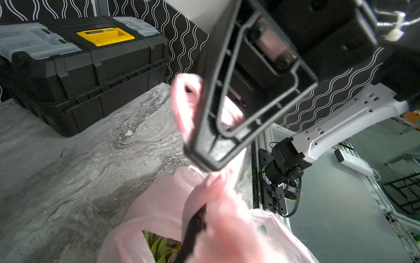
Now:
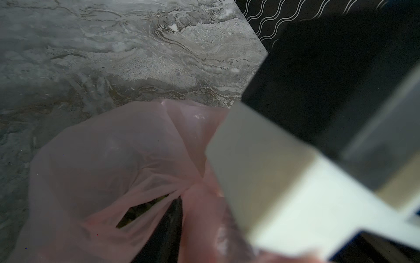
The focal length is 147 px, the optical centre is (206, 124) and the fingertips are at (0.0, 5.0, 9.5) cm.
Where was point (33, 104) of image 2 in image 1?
[45, 262]
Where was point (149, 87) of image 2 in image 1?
[127, 188]
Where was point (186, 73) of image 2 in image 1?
[151, 159]
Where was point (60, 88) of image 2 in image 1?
[61, 236]
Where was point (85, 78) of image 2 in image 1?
[77, 215]
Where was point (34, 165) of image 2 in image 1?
out of view
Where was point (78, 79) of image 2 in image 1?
[72, 220]
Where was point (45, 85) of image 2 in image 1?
[49, 241]
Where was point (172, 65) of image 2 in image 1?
[138, 161]
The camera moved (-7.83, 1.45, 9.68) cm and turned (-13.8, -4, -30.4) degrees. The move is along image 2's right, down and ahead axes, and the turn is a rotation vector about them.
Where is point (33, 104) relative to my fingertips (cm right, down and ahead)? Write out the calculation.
Same point in image 1: (45, 262)
Lens distortion: small, but non-square pixels can throw off triangulation
Depth by eye ≈ 17.9 cm
Right of the camera ≈ -21.2 cm
Down from the camera ≈ -2.3 cm
From the fingertips = (right, down, depth) − fingertips = (-21.2, -2.3, 17.9) − (0.0, 5.0, 9.5) = (-21.2, -7.3, 8.4) cm
If I closed now, would that point be between the fingertips? no
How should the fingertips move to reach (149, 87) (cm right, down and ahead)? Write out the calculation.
Same point in image 1: (127, 188)
Lens distortion: small, but non-square pixels can throw off triangulation
Depth by eye ≈ 26.1 cm
Right of the camera ≈ -10.1 cm
Down from the camera ≈ -6.2 cm
From the fingertips = (right, down, depth) − fingertips = (-10.1, -6.2, 26.1) − (0.0, 5.0, 9.5) = (-10.1, -11.2, 16.6) cm
If I closed now, would that point be between the fingertips? no
